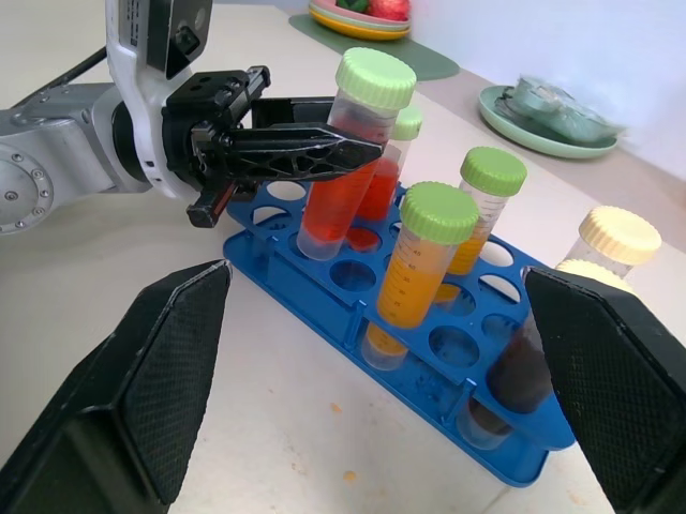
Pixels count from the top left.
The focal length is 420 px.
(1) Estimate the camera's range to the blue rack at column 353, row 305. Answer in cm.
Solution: 23.7 centimetres
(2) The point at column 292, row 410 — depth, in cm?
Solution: 23.2 centimetres
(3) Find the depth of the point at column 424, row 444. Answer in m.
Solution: 0.231 metres
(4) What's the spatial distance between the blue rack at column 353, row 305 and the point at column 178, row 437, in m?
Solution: 0.170 metres
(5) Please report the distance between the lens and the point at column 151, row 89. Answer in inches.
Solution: 7.7 inches
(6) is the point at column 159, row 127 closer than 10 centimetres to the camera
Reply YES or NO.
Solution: NO
